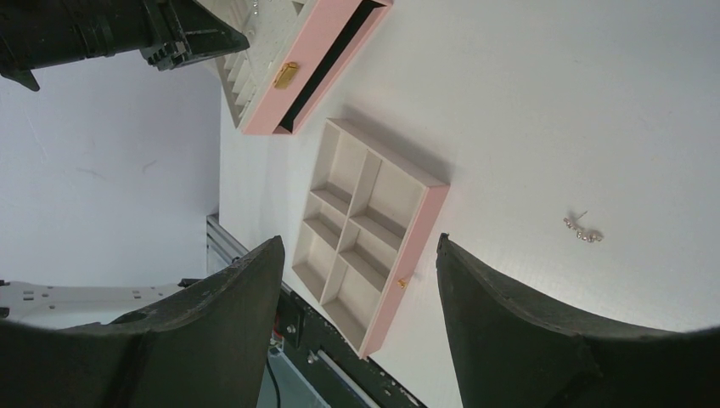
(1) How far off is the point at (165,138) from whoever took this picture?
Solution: 718 millimetres
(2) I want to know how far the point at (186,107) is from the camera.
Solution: 725 millimetres
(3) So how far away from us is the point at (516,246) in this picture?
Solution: 287 millimetres
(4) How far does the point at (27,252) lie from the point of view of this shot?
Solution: 633 millimetres
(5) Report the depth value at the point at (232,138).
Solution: 682 millimetres
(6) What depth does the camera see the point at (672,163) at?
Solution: 210 millimetres
